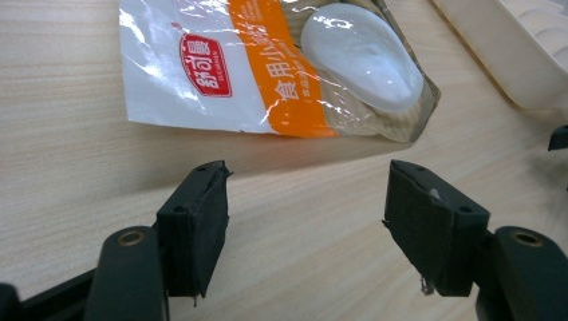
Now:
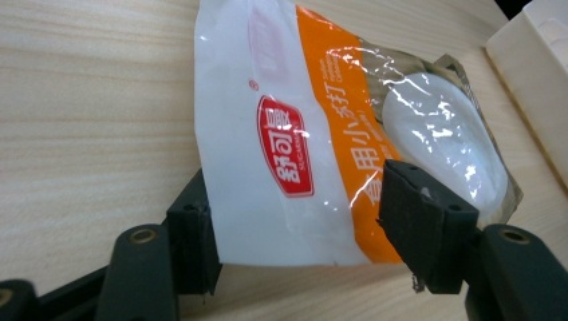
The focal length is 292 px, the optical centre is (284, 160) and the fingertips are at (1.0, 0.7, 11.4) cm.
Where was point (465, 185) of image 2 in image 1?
[379, 86]
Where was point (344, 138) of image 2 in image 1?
[260, 58]
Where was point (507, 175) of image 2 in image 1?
[422, 77]
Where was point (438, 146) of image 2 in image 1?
[353, 59]
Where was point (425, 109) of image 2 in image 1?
[340, 32]
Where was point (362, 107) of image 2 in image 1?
[280, 37]
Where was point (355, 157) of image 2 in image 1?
[269, 69]
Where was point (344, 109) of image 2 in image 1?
[262, 38]
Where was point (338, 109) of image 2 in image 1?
[256, 38]
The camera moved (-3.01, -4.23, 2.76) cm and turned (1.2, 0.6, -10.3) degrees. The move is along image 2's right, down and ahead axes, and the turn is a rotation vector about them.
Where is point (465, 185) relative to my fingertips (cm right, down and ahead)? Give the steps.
Same point in image 1: (379, 86)
Lens distortion: small
Without the rotation = (379, 86) rotated by (-1.2, -0.6, 10.3) degrees = (386, 110)
Disparity in x = 386 − 465 = -79 px
Pixels from centre = 386 − 284 = 102 px
Depth = (focal length × move right − pixels from centre × move ahead) / disparity = (292 × (-3.01) − 102 × 2.76) / (-79) = (-878.92 − 281.52) / (-79) = -1160.44 / (-79) = 14.7 cm
Right of the camera = (x − centre x) × depth / focal length = (465 − 284) × 14.7 / 292 = 9.1 cm
Down from the camera = (y − centre y) × depth / focal length = (185 − 160) × 14.7 / 292 = 1.3 cm
Offset = (right, down, depth) − fingertips = (9.1, 1.3, 14.7) − (1.0, 0.7, 11.4) = (8.1, 0.6, 3.3) cm
If I closed now, would that point be between the fingertips? no
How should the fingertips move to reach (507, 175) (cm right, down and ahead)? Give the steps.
Same point in image 1: (422, 77)
Lens distortion: small
Without the rotation = (422, 77) rotated by (-1.2, -0.6, 10.3) degrees = (430, 109)
Disparity in x = 430 − 507 = -77 px
Pixels from centre = 430 − 284 = 146 px
Depth = (focal length × move right − pixels from centre × move ahead) / disparity = (292 × (-3.01) − 146 × 2.76) / (-77) = (-878.92 − 402.96) / (-77) = -1281.88 / (-77) = 16.6 cm
Right of the camera = (x − centre x) × depth / focal length = (507 − 284) × 16.6 / 292 = 12.7 cm
Down from the camera = (y − centre y) × depth / focal length = (175 − 160) × 16.6 / 292 = 0.9 cm
Offset = (right, down, depth) − fingertips = (12.7, 0.9, 16.6) − (1.0, 0.7, 11.4) = (11.7, 0.2, 5.2) cm
If I closed now, would that point be between the fingertips? no
